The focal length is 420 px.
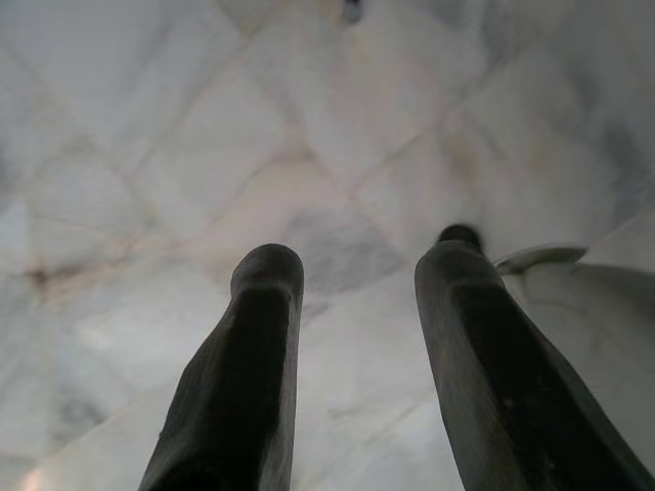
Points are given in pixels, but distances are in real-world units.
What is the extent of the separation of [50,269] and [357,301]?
49.6 cm

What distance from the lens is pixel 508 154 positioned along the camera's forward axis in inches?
23.06

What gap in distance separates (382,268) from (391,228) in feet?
0.198

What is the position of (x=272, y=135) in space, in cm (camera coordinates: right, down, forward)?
(-8.6, -16.2, 61.2)

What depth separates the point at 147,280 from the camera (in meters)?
0.651

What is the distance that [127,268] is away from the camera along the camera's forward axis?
0.653m

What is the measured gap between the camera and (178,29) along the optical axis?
2.016ft

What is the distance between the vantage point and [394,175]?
602 mm

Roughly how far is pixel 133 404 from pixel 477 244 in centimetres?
59.6

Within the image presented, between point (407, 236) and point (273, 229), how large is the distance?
0.199m

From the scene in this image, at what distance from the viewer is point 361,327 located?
62.6cm

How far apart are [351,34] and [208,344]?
0.613m

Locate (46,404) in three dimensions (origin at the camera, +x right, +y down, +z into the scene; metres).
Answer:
(-0.473, 0.265, 0.686)

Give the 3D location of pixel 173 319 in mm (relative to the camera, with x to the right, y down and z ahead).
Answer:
(-249, 117, 654)

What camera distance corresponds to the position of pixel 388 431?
0.639 m

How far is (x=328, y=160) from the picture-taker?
1.996 feet

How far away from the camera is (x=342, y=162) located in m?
0.607

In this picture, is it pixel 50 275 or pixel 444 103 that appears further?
pixel 50 275

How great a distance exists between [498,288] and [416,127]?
0.553 meters

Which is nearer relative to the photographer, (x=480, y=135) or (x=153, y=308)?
(x=480, y=135)

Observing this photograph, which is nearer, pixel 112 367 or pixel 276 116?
pixel 276 116
